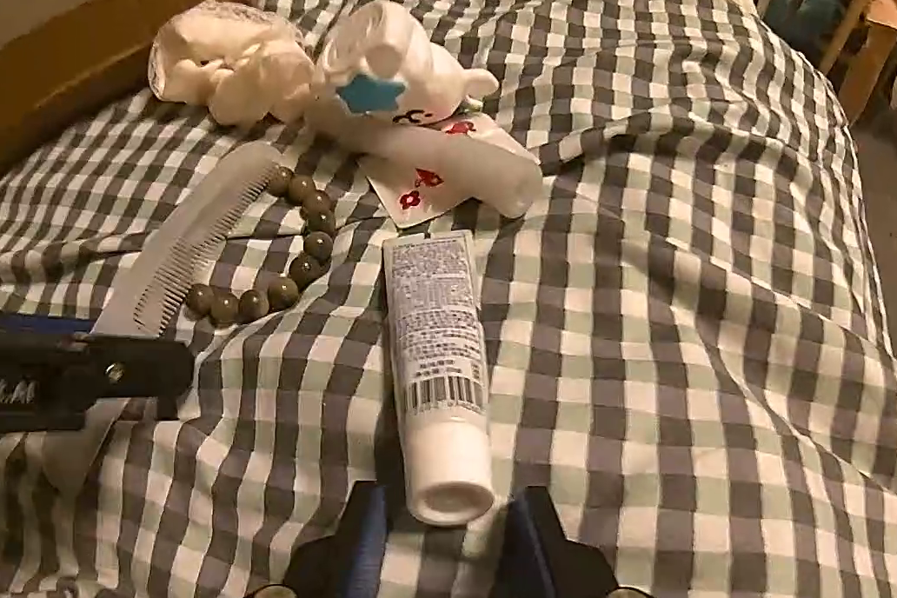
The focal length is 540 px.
(1) If the image were rotated 180 degrees in its own plane, which side of the white bottle near x=468, y=160 would the comb be on, right or left?
a) right
b) left
Solution: a) right
(2) To shift a digital zoom from framing the comb to framing the white cream tube, which horizontal direction must the view pan in the image, left or right?
a) left
b) right
Solution: b) right
(3) When a scanner sweeps this picture from top to bottom, does it reach the flowered card near x=416, y=186 earlier than the blue star?
a) yes
b) no
Solution: b) no
(4) If the gripper ignored the item closer to the image's bottom edge, which of the white cream tube or the flowered card near x=416, y=186 would it pick?
a) the flowered card
b) the white cream tube
Solution: a) the flowered card
